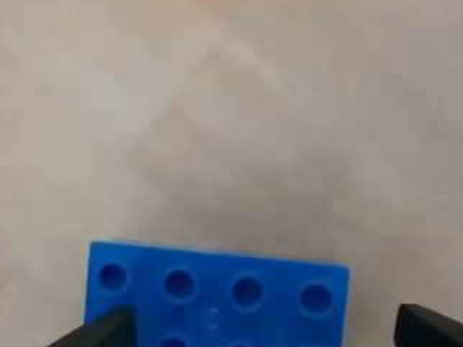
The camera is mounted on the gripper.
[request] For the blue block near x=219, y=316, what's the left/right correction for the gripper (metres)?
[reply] Left by 0.011 metres
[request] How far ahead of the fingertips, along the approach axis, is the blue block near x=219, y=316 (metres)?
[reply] 0.005 metres
